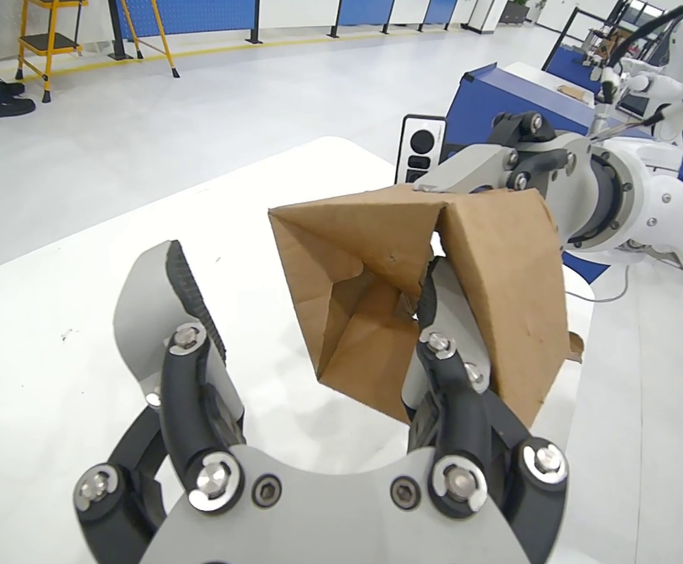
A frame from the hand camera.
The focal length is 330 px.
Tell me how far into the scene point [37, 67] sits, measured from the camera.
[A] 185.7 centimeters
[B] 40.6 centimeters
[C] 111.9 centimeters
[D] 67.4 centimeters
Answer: [A]
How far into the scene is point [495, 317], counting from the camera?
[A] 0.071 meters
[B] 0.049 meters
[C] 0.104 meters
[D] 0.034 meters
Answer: [C]
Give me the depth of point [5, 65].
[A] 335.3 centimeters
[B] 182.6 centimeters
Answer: [B]
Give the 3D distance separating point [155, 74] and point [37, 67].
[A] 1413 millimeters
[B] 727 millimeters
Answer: [B]
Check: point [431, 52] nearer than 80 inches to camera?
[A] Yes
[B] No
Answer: [B]
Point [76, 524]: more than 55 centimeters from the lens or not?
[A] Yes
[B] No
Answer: [B]
